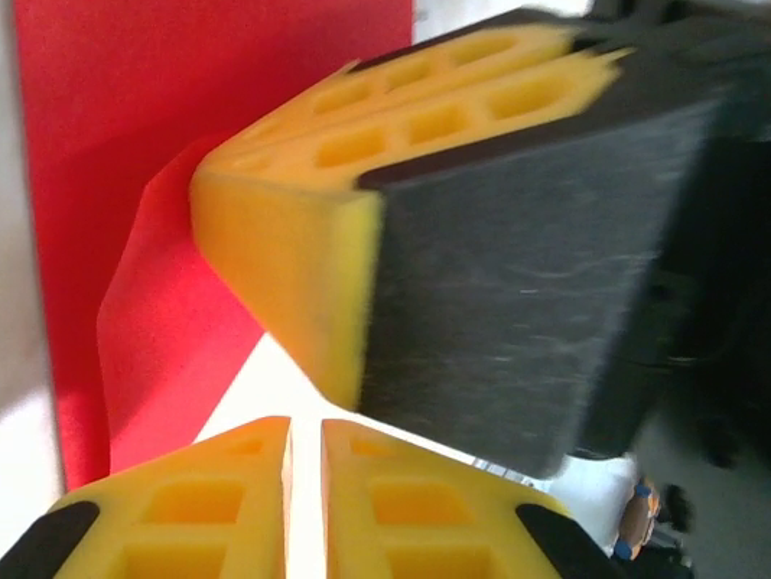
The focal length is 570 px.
the red sheet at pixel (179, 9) distance along gripper axis: 4.3 cm
side offset from the gripper to the red sheet: 2.4 cm left
the red sheet above/below tool axis (wrist cam): 6.4 cm up
